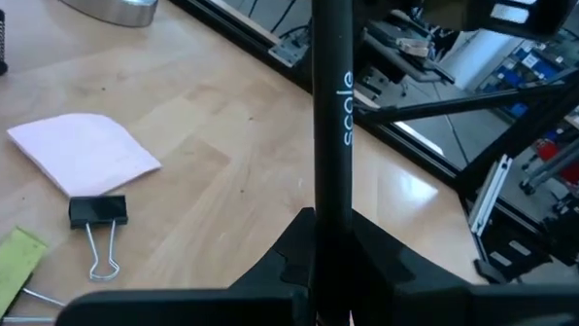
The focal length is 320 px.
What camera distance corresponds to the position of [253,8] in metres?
3.351

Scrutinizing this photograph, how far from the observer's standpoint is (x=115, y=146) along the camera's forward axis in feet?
0.853

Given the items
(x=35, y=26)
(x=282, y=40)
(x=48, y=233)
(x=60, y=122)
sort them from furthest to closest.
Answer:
1. (x=282, y=40)
2. (x=35, y=26)
3. (x=60, y=122)
4. (x=48, y=233)

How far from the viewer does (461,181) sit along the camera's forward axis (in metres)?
0.579

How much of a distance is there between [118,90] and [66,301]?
213 millimetres

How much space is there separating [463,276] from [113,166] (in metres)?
0.412

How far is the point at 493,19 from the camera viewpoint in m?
0.152

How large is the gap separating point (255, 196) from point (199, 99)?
14.9cm

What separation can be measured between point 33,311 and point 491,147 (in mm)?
631

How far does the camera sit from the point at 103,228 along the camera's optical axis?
21.2 cm

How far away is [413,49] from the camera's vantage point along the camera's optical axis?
0.941 m

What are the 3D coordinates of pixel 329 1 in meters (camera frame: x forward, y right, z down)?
(0.076, 0.010, -0.039)

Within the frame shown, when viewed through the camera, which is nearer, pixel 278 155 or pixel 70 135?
pixel 70 135

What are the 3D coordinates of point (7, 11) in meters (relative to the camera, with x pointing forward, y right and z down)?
(0.323, -0.287, -0.154)

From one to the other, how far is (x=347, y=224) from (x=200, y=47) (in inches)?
18.35

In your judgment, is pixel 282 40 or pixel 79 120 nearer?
pixel 79 120

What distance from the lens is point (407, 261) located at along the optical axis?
0.216 ft

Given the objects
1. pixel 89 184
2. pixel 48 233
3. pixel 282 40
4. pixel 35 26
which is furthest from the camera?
pixel 282 40

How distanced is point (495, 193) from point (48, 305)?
59.3cm

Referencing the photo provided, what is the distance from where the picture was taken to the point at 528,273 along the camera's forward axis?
684 millimetres

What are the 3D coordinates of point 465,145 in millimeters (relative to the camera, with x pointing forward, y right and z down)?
(3371, 1920, -191)

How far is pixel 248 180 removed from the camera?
1.052ft

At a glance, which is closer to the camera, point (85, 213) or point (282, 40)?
point (85, 213)
